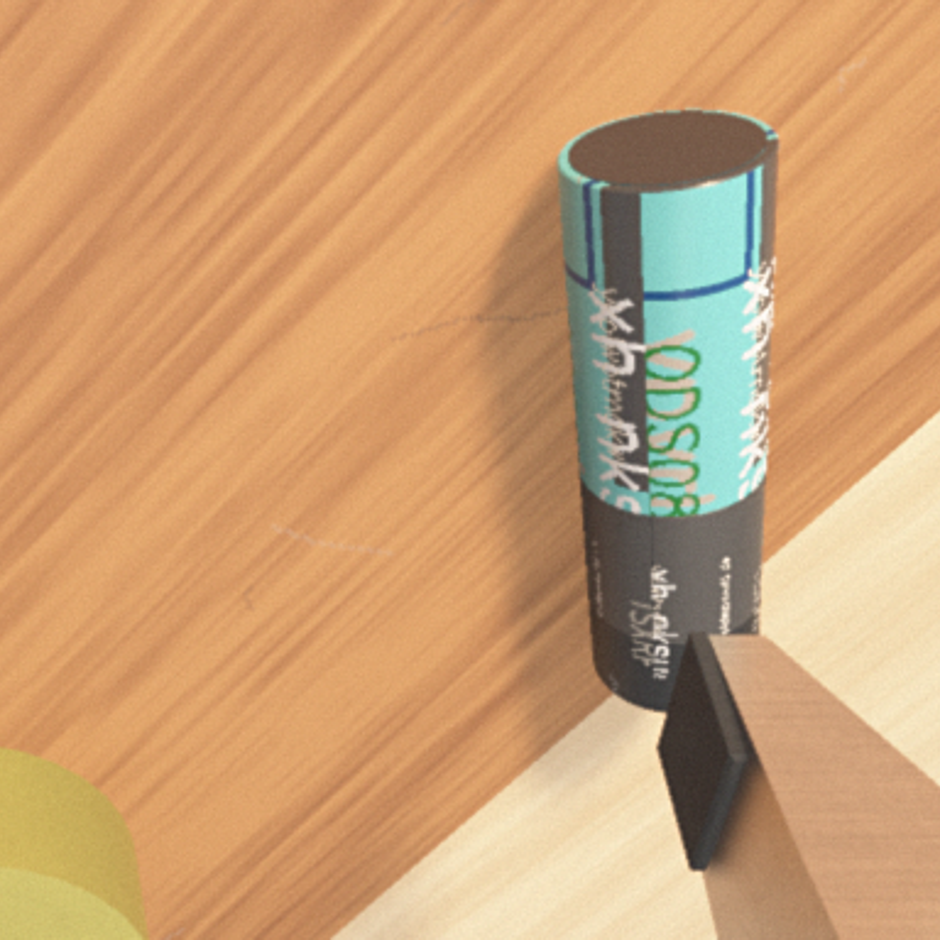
Along the approach vector, what's the offset from the TCP to the spot at (647, 693)?
A: 4 centimeters
B: 2 centimeters
C: 7 centimeters
Answer: B
How far should the end effector advance along its axis to be level with the spot at (801, 268)?
A: 23 centimeters
B: 5 centimeters
C: 11 centimeters
Answer: B
Figure out the distance from the fingertips to the battery at (669, 380).
A: 5 centimeters
B: 40 centimeters
C: 11 centimeters
D: 21 centimeters
Answer: A
Lateral shift needed to align the end effector with the spot at (801, 268)?
A: left: 7 centimeters
B: right: 7 centimeters
Answer: B
How far do I shift left or right to line up with the spot at (647, 693)?
A: right: 5 centimeters
B: left: 5 centimeters
Answer: A
Measured only along the gripper's pointing direction, how far away from the fingertips is the spot at (649, 728)?
A: 11 centimeters
B: 7 centimeters
C: 4 centimeters
D: 18 centimeters
Answer: C
